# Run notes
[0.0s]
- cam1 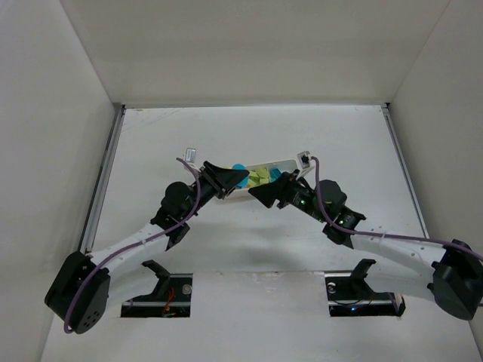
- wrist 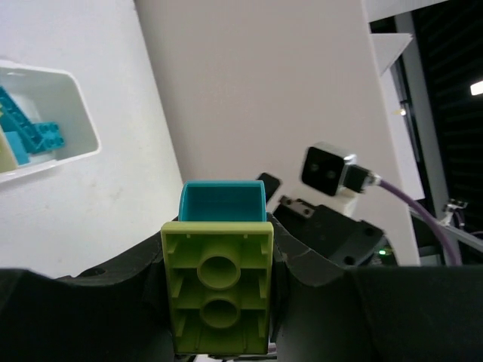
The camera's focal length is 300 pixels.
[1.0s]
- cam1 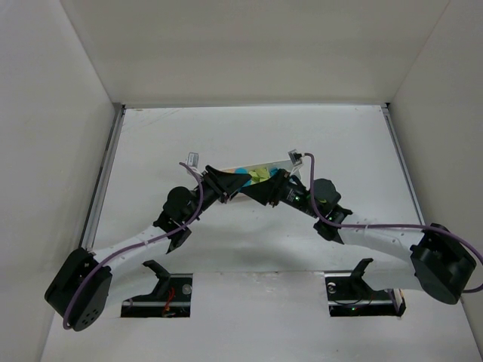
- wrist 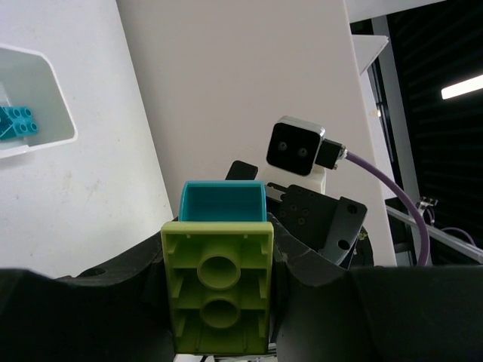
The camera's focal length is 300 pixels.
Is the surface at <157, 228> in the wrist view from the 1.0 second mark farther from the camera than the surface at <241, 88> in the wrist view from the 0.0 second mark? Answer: Nope.
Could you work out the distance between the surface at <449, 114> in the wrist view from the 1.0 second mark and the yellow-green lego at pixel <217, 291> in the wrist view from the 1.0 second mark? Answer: 144.5 inches.
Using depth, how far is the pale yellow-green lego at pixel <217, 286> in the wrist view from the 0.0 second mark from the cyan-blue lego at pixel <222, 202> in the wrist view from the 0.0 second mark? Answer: 1.5 inches.
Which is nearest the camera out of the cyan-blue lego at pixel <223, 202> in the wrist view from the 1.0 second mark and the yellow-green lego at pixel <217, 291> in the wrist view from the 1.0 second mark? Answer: The yellow-green lego.
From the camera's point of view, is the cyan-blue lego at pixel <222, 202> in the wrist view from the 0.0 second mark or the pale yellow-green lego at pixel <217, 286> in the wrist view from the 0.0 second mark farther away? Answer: The cyan-blue lego.
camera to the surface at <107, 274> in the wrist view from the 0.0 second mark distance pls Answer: 2.8 inches.
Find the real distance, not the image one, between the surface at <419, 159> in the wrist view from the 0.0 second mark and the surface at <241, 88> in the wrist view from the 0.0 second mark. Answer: 134.7 inches.
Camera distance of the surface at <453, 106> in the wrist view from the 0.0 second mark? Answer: 125.0 inches.
